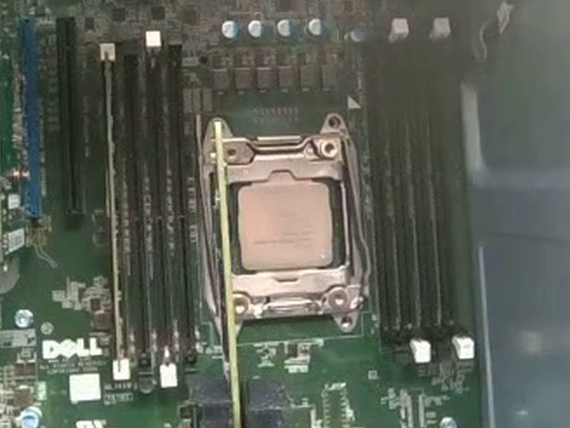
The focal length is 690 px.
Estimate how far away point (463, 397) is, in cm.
32.6
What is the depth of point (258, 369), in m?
0.319
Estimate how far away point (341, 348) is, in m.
0.323
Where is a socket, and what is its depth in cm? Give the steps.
Pixel: (285, 223)
Edges: (279, 135), (293, 316)
Size in pixels = sqrt((293 - 279)^2 + (316 - 135)^2) = 182 px
True size ≈ 8.3 cm
Distance = focal length * true size / size in pixels = 690 * 8.3 / 182 = 31.5 cm
